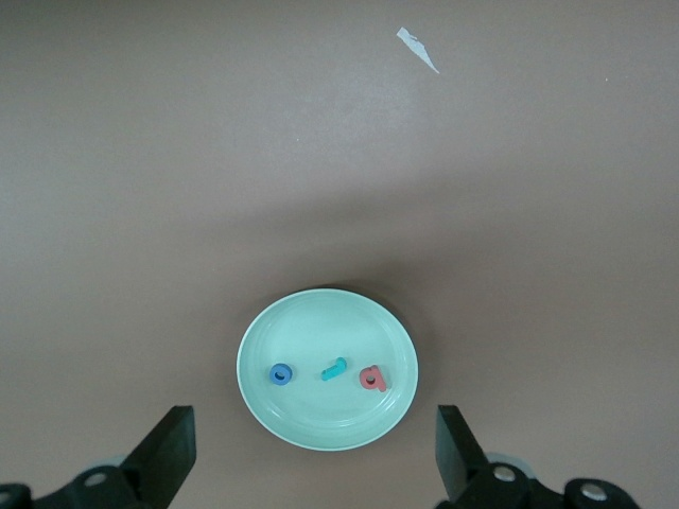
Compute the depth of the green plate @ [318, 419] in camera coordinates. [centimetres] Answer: Roughly 48.2 centimetres from the viewpoint.
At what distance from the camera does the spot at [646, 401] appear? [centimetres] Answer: Looks like 47.1 centimetres.
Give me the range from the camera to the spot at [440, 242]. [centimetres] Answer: Depth: 43.3 centimetres.
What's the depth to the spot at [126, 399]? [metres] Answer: Roughly 0.491 metres.
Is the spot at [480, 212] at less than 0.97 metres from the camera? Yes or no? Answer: Yes.
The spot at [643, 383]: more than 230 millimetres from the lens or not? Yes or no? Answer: Yes.
